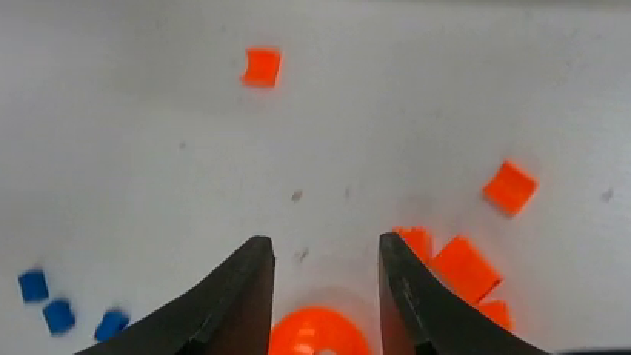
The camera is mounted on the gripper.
**Question:** Copying the photo's arrangement of the small orange brick at (x=460, y=265) and the blue brick at (x=57, y=314) onto a shelf, which side would the blue brick at (x=57, y=314) occupy, right or left?
**Answer:** left

**Question:** If the picture were reflected across its vertical centre line, is the blue brick at (x=57, y=314) then to the right or left of the small orange brick at (x=460, y=265)?
**Answer:** right

